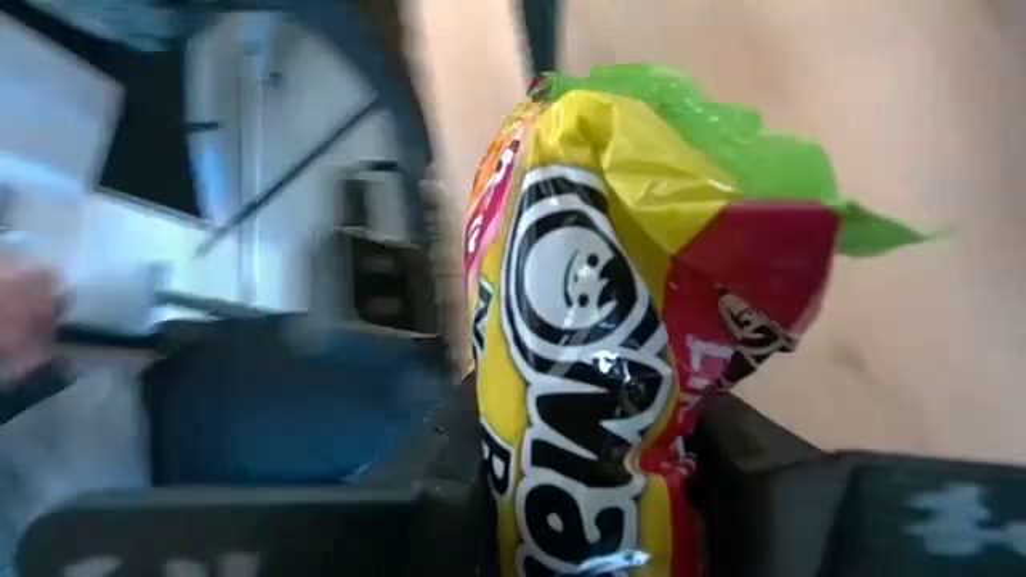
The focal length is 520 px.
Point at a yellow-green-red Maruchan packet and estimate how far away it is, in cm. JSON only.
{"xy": [661, 218], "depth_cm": 5.6}
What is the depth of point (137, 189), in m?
2.051
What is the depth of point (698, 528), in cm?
6.4
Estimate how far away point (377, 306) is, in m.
0.200
